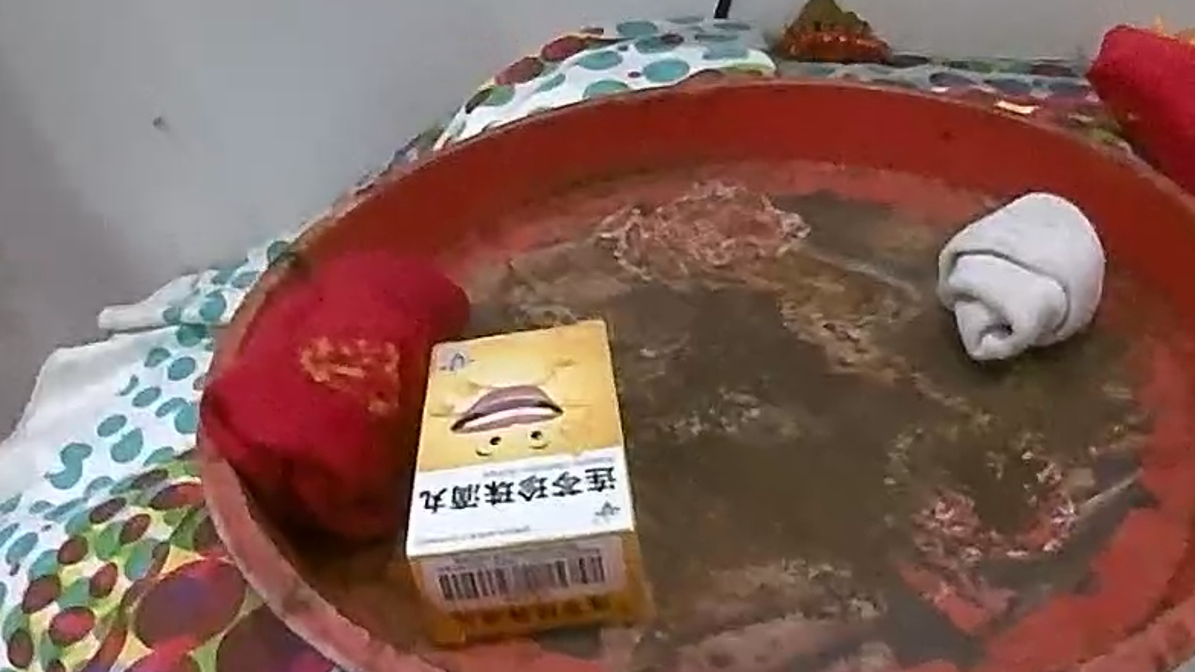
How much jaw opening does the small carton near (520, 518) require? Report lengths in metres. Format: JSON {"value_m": 0.050}
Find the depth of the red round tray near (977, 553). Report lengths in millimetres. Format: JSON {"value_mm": 212}
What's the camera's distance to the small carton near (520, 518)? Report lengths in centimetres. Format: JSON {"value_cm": 20.6}
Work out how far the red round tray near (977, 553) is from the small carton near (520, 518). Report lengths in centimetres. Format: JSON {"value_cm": 11.2}
